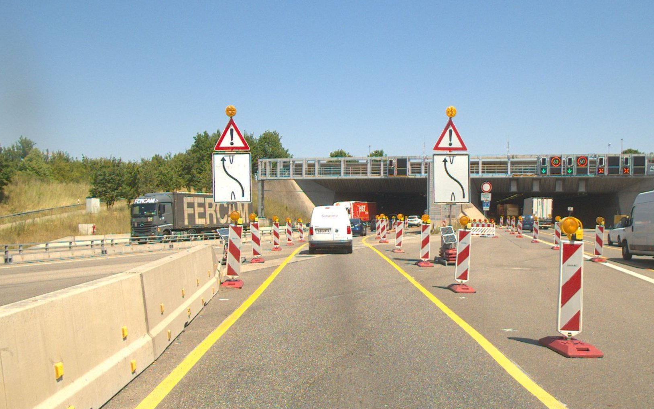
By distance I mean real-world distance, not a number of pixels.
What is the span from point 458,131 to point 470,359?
15.0 metres

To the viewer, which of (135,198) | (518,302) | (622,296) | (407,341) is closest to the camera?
(407,341)

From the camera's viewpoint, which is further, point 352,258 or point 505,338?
point 352,258

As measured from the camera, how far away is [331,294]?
42.8 feet

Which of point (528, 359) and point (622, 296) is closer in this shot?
point (528, 359)

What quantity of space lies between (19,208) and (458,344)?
7915 cm

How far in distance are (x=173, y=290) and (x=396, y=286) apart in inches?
275

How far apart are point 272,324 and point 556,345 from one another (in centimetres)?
397

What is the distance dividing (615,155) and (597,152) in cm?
230

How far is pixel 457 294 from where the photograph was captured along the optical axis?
43.3 ft

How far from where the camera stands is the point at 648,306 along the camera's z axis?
1150cm

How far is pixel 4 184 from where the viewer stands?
7493cm

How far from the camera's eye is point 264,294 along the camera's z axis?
508 inches

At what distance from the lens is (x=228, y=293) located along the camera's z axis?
1294 centimetres

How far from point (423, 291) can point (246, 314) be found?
456 cm

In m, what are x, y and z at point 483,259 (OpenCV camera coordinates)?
(5.72, 1.90, 23.40)

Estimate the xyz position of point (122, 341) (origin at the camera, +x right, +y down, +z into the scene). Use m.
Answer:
(-1.83, 1.17, 5.86)

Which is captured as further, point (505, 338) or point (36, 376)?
point (505, 338)

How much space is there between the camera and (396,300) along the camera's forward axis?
12389mm

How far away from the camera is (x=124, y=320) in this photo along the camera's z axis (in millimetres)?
6050

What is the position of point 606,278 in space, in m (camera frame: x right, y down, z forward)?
(7.29, 1.84, 16.62)

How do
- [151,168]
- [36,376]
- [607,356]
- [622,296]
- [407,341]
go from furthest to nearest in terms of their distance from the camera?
1. [151,168]
2. [622,296]
3. [407,341]
4. [607,356]
5. [36,376]

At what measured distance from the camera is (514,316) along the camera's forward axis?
1021 cm
